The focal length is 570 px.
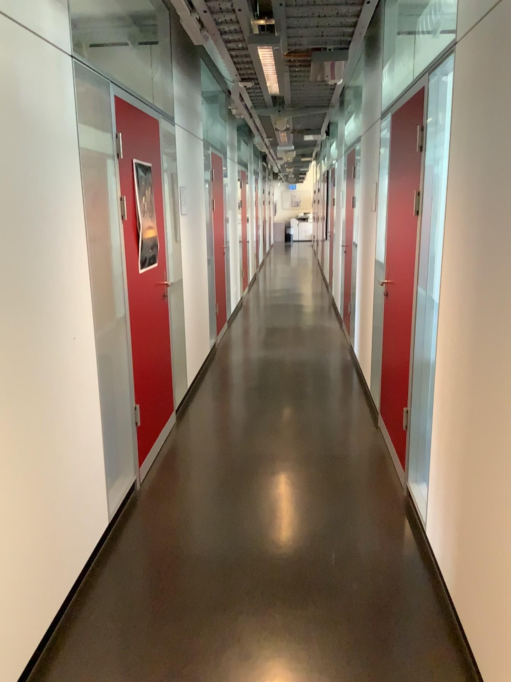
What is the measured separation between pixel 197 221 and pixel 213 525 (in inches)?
112

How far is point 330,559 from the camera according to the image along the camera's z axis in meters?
2.54

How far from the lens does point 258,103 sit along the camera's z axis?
14.8 ft

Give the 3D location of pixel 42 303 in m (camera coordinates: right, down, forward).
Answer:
(-0.74, -0.10, 1.97)

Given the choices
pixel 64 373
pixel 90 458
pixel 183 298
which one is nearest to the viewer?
pixel 64 373

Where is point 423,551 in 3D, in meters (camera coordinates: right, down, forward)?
(0.76, 0.98, 2.55)

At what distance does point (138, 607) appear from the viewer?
226 cm

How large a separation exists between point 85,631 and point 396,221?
2755 millimetres

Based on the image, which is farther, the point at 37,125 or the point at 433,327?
the point at 433,327

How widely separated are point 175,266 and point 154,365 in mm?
971

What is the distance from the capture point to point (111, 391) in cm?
283

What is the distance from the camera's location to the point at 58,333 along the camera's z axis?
212 cm

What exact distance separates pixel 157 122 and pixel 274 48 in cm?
103

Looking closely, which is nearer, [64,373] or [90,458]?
[64,373]

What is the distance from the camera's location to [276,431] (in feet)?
13.1

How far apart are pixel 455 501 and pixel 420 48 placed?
8.62 ft

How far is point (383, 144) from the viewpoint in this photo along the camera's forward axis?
3.73 m

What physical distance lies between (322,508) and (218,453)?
93 centimetres

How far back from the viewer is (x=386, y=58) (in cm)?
413

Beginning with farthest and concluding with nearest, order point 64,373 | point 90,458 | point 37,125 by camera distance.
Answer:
point 90,458
point 64,373
point 37,125

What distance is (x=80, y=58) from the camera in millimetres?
2471

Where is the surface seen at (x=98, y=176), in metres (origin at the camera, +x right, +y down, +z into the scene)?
(-0.77, -0.77, 2.78)
